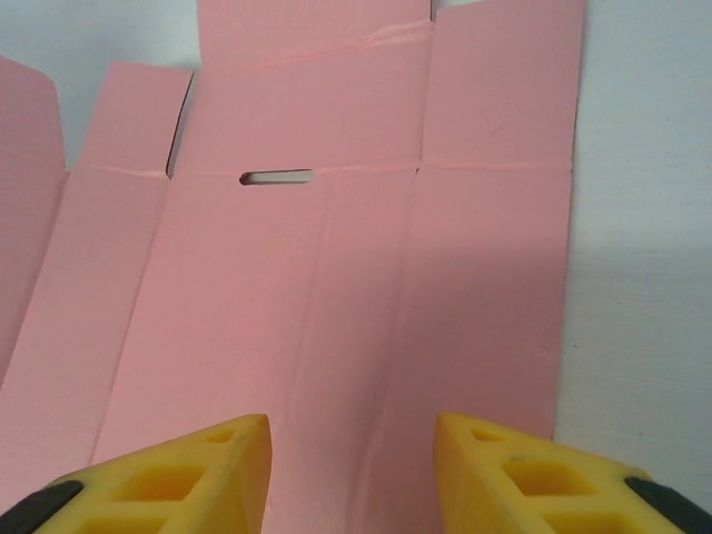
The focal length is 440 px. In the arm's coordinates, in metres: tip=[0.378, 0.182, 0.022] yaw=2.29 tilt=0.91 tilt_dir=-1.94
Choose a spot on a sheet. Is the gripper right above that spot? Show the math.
Sheet: pixel (335, 279)
Where the gripper would land: (377, 430)
Offset right in the picture ~ -0.010 m
Offset up in the picture ~ 0.037 m
Picture right, in the arm's axes = (cos(yaw), sin(yaw)) = (cos(2.29), sin(2.29)) = (-0.659, 0.752)
Picture up, in the arm's axes = (-sin(yaw), cos(yaw)) = (-0.752, -0.659)
Move = offset right * picture right + offset up * picture up = -0.010 * (-0.659, 0.752) + 0.037 * (-0.752, -0.659) = (-0.021, -0.032) m
Goal = tip + move = (0.378, 0.182) + (-0.021, -0.032) = (0.357, 0.150) m
Length of the move = sqrt((-0.021)**2 + (-0.032)**2) = 0.038 m
Lined up (within 0.02 m)? 0.038 >= 0.02, so no
